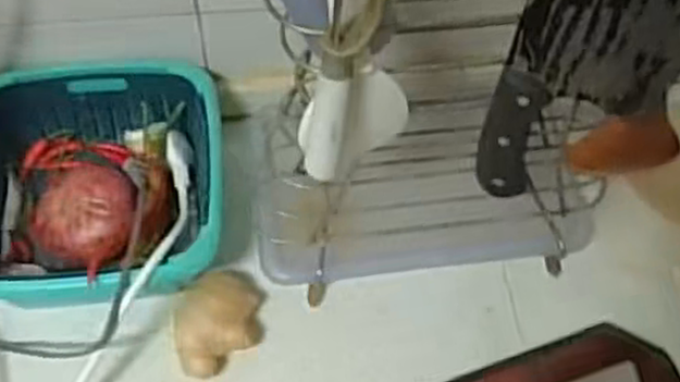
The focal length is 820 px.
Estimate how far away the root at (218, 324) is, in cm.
62.7
